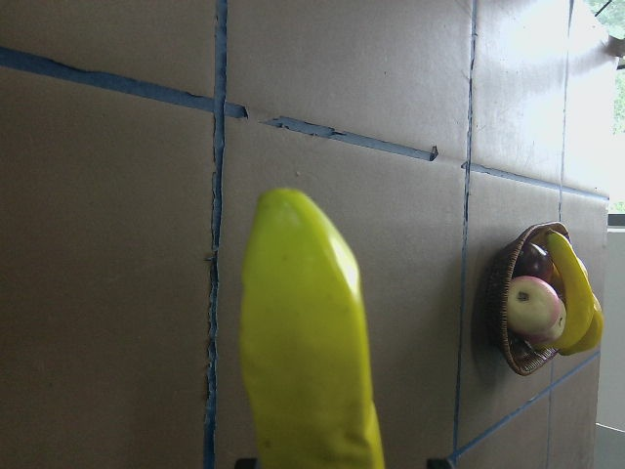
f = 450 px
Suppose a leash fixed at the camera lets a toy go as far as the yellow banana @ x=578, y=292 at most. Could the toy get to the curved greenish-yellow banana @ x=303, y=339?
yes
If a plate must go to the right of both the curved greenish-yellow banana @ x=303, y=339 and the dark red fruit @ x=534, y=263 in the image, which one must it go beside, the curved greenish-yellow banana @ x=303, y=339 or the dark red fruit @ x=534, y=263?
the dark red fruit
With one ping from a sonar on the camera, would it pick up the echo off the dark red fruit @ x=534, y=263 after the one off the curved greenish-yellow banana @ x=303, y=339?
yes
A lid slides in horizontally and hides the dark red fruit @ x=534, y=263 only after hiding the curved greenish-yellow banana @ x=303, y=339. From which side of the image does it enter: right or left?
left
